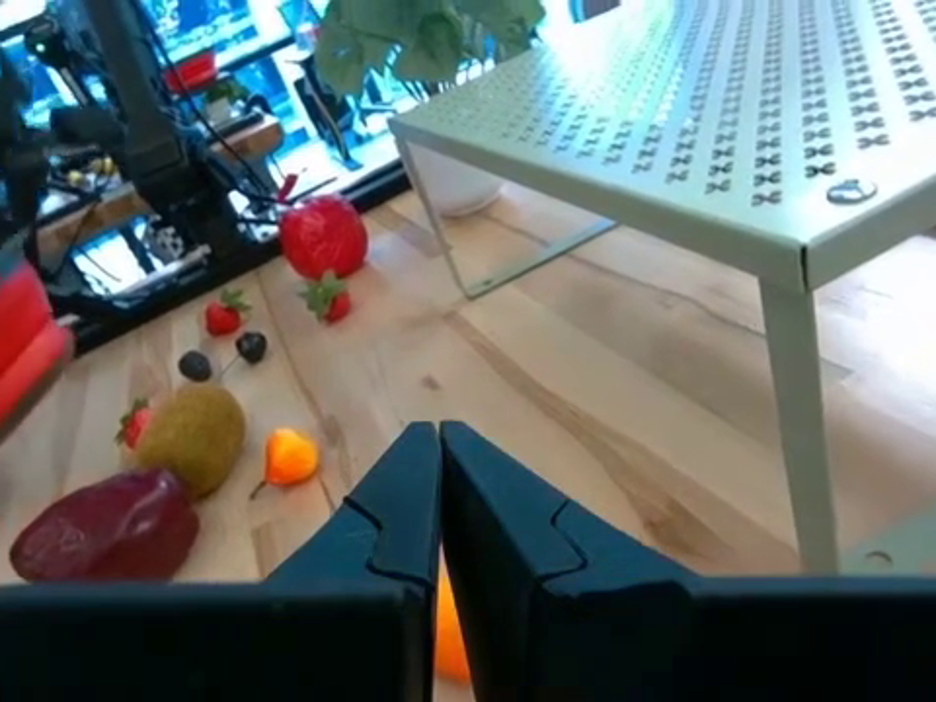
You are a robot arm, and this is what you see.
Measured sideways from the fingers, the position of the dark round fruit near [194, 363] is 16.9 cm left.
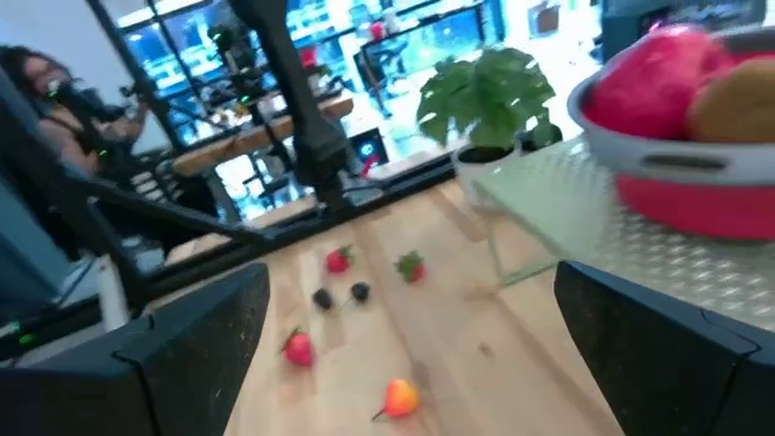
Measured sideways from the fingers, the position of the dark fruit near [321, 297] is 9.4 cm left.
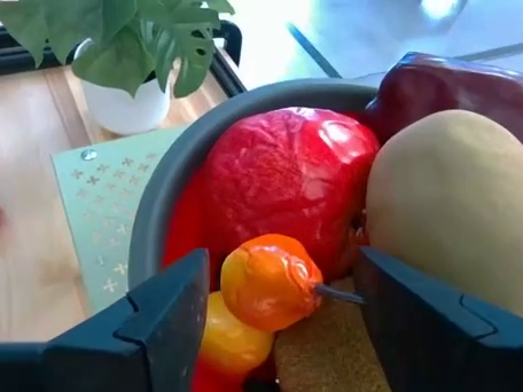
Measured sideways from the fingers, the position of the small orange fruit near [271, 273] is 0.5 cm left.
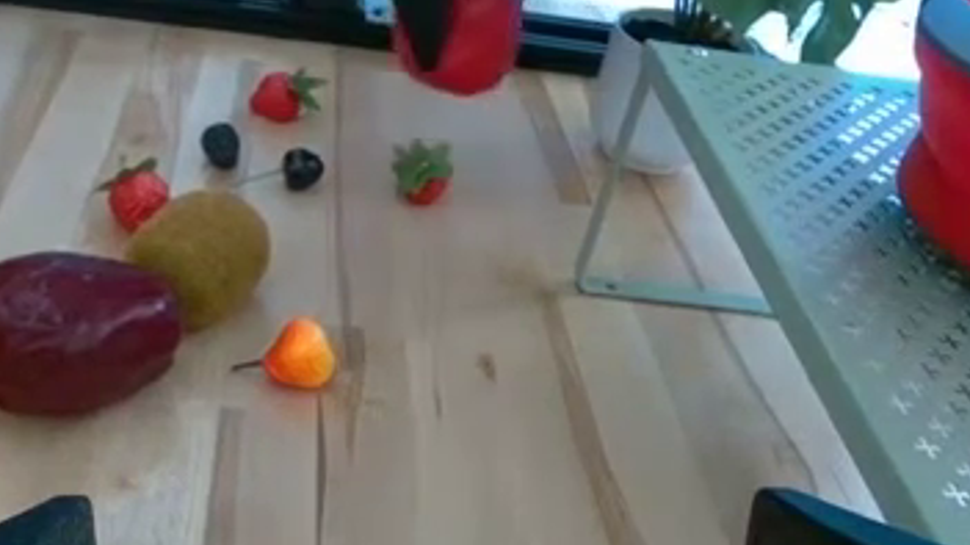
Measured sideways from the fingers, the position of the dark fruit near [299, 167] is 4.7 cm left.
